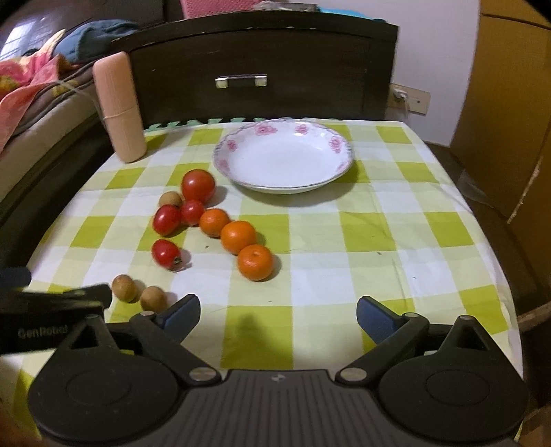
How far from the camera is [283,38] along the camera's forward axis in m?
0.343

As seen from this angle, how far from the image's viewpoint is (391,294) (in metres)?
0.216

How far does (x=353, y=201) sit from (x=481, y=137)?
72.3 cm

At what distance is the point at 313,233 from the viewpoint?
10.59 inches

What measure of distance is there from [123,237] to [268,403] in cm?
28.5

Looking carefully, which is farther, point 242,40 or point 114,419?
point 242,40

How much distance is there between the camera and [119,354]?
0.187 ft

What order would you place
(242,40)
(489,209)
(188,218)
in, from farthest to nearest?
(489,209) > (242,40) > (188,218)

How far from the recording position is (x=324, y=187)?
31.9cm

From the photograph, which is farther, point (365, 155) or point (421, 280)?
point (365, 155)

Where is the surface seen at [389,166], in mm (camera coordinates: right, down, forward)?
(168, -109, 349)

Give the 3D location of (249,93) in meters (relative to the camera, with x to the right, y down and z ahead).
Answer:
(-0.051, -0.274, 0.425)

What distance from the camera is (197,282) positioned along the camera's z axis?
0.231 metres

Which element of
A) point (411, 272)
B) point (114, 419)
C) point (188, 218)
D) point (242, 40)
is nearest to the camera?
point (114, 419)

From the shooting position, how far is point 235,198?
1.019 ft

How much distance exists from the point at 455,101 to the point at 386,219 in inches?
33.00

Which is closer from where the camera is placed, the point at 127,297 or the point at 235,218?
the point at 127,297

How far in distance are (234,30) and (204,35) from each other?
0.184 feet

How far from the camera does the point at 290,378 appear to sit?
5.6cm

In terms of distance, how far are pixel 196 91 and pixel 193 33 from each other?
12.1cm

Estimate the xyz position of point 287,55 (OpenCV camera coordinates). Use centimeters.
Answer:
(1.8, -32.2, 36.7)

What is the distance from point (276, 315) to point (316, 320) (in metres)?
0.034

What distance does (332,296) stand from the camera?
22.0cm
